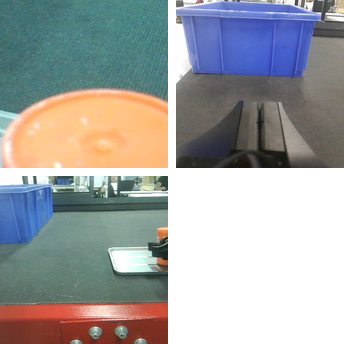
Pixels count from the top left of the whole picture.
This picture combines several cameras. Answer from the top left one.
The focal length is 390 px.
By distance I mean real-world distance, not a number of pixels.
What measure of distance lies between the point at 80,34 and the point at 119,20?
0.04 m

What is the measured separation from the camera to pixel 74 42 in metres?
0.28

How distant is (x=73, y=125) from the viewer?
85 millimetres

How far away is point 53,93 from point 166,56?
0.09 metres

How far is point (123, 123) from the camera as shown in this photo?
0.09 m

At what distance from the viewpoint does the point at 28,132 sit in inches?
3.28

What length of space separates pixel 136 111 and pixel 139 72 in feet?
0.54

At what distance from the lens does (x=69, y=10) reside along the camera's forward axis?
0.33 m

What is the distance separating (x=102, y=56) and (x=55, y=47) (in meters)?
0.03

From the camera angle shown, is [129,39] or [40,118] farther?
[129,39]

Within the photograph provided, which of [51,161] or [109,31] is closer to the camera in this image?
[51,161]

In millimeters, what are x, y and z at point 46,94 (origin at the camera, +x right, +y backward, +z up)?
(-22, -230, -6)

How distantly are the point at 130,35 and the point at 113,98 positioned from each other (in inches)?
8.04

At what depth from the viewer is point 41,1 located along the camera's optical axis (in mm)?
338

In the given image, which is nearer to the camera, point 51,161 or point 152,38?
point 51,161

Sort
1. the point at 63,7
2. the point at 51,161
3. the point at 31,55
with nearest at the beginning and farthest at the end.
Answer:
the point at 51,161 → the point at 31,55 → the point at 63,7

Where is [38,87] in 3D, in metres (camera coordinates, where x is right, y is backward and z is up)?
(-0.027, -0.234, -0.002)

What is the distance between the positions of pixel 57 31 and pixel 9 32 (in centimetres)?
3.5

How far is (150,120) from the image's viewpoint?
86 mm

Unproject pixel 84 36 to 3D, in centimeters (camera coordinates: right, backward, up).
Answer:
(0.0, -28.8, 3.5)

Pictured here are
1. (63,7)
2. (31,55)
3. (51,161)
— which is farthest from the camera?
(63,7)

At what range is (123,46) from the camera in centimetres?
27.6

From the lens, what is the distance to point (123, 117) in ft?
0.28
